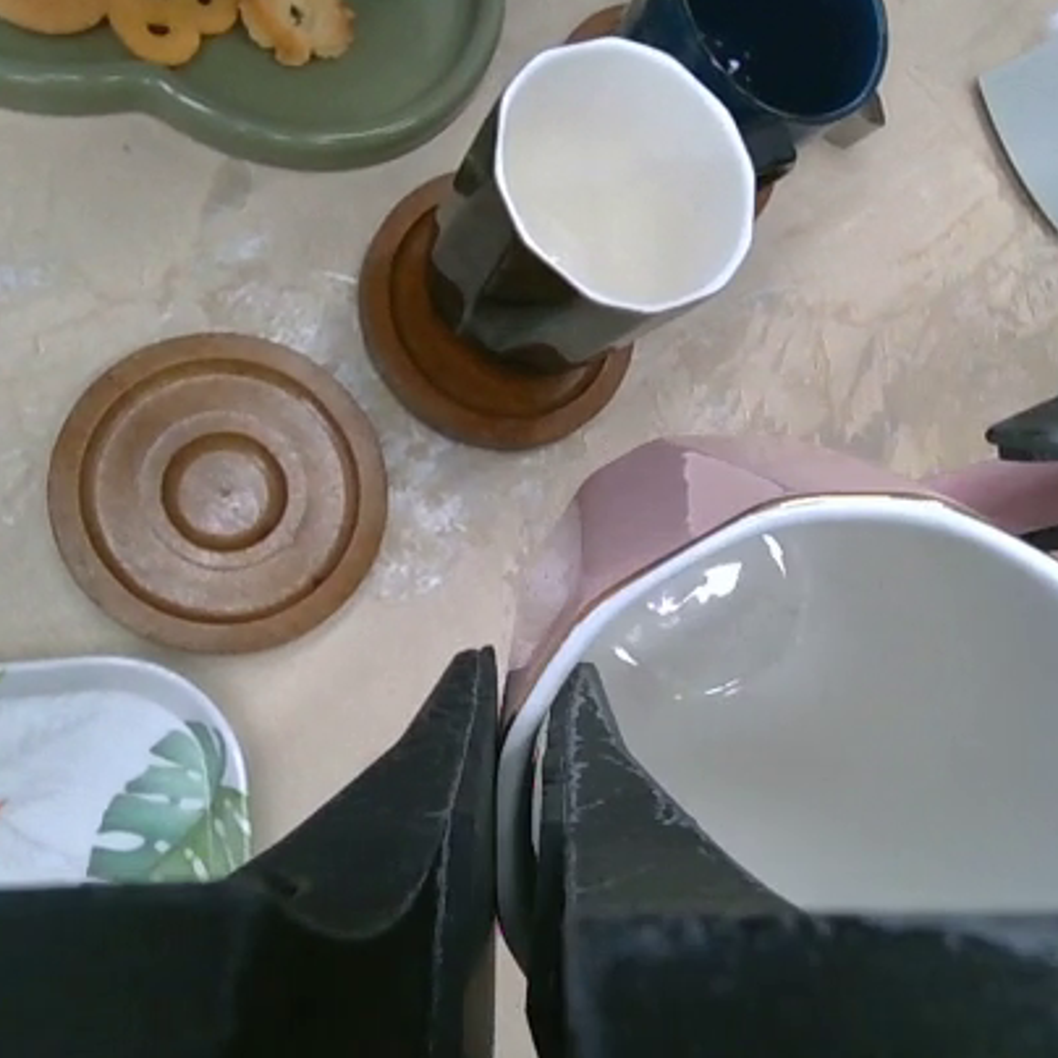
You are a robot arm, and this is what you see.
Input: Suppose the image is cut in two down the middle and only the right piece is saved. Is the brown saucer at [216, 493] in the saved piece?
Output: no
Input: From the viewpoint of someone looking out from the camera, is the brown saucer at [216, 493] on their left or right?
Output: left
